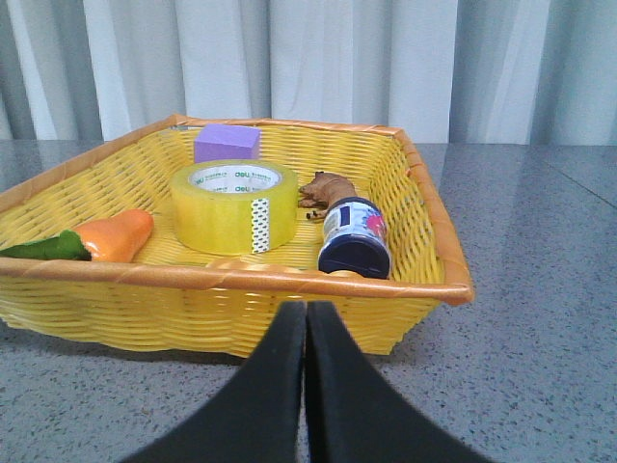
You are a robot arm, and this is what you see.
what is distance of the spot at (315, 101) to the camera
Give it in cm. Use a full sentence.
In this image, the depth of the spot at (315, 101) is roughly 71.8 centimetres.

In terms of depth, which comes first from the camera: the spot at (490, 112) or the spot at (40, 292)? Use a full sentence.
Depth-wise, of the spot at (490, 112) and the spot at (40, 292), the nearer is the spot at (40, 292).

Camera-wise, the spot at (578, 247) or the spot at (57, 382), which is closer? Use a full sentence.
Depth-wise, of the spot at (578, 247) and the spot at (57, 382), the nearer is the spot at (57, 382).

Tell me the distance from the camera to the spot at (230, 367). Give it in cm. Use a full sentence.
The range from the camera to the spot at (230, 367) is 27.1 centimetres.

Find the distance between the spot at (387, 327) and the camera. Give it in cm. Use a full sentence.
The z-distance from the camera to the spot at (387, 327) is 24.2 centimetres.

